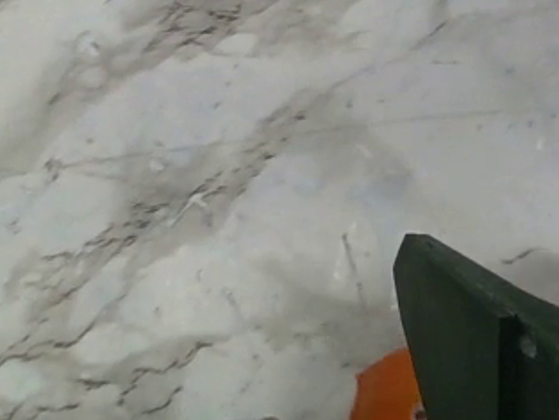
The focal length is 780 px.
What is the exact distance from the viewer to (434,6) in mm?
226

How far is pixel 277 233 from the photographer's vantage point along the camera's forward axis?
0.236 meters

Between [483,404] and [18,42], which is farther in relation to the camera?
[18,42]

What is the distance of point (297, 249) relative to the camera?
9.18 inches

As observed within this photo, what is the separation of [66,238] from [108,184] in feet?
0.078

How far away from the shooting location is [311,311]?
0.230m

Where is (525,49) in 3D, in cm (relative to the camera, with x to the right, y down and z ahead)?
(6.7, -4.4, 21.7)

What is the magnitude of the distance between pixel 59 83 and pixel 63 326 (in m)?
0.085

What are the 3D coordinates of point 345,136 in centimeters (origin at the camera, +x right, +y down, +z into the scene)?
(1.9, -2.2, 23.1)

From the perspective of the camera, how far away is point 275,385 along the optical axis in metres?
0.231

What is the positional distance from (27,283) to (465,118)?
15.4 cm

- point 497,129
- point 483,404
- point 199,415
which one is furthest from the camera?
point 199,415

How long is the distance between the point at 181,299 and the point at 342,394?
5.7cm

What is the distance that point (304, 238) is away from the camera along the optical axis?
233mm

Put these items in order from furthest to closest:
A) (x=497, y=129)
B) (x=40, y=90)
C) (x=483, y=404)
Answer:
(x=40, y=90) → (x=497, y=129) → (x=483, y=404)

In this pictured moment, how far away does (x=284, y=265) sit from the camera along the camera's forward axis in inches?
9.21

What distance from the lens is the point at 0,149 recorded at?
10.76 inches

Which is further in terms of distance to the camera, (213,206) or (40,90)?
(40,90)

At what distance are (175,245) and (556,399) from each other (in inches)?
6.66

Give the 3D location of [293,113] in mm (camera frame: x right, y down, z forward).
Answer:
(4, -30, 237)

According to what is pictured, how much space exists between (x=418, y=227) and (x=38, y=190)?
0.131 meters

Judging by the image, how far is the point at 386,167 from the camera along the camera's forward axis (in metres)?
0.226
